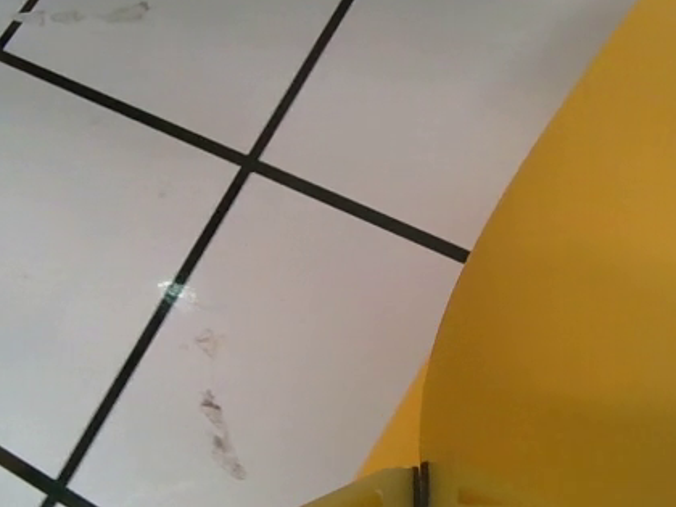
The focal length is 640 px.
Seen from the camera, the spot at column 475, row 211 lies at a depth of 16.8 centimeters.
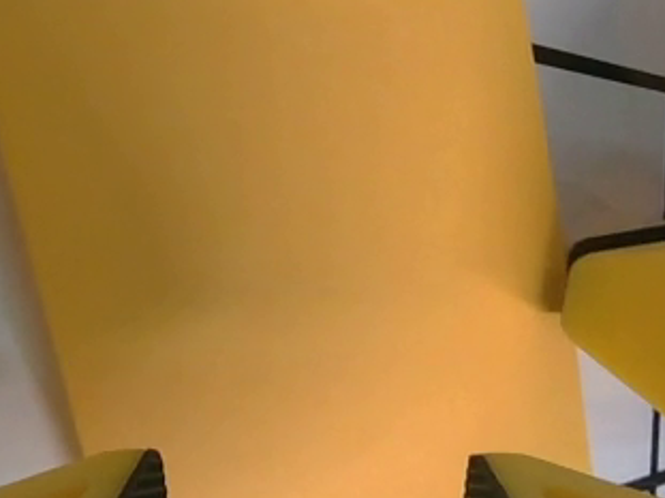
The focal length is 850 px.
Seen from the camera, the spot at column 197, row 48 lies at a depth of 11.3 centimeters.
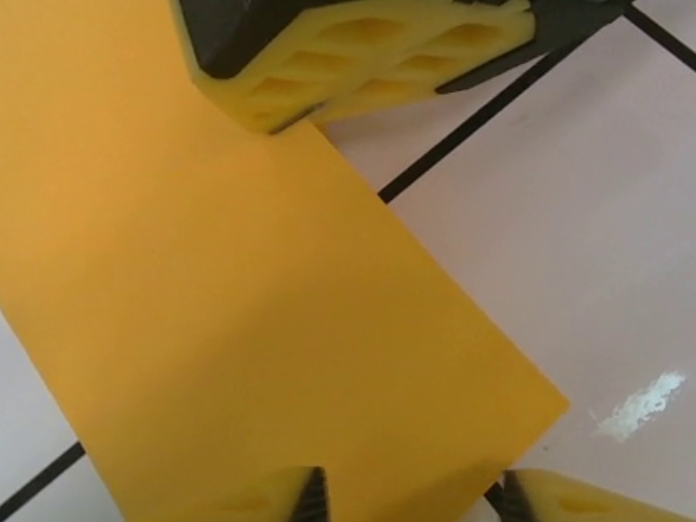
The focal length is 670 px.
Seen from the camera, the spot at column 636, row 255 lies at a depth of 14.0 centimeters.
